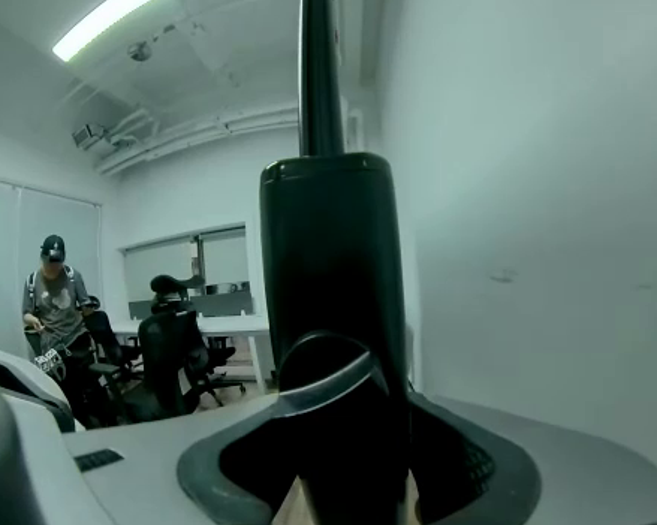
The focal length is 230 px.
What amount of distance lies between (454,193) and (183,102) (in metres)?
3.367

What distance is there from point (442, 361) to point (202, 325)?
2015mm

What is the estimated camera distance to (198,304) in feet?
8.293

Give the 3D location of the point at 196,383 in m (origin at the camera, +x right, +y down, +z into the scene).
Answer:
(-0.927, 0.810, 1.341)

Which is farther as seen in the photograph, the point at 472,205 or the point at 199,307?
the point at 199,307

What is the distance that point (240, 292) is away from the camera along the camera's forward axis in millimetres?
2462

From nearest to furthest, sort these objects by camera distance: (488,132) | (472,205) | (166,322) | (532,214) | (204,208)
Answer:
(532,214)
(488,132)
(472,205)
(166,322)
(204,208)

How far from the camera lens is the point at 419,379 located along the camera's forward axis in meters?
1.465

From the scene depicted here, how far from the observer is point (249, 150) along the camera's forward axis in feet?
8.195

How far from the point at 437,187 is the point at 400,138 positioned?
2.708 ft

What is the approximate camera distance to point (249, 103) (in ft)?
6.782

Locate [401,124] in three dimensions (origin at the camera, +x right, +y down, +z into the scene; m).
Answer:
(0.518, -1.031, 1.500)

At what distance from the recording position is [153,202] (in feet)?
8.779

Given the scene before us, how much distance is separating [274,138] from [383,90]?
1289mm

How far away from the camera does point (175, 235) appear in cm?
262.5

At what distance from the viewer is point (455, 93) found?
2.269 feet

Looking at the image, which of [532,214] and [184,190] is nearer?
[532,214]
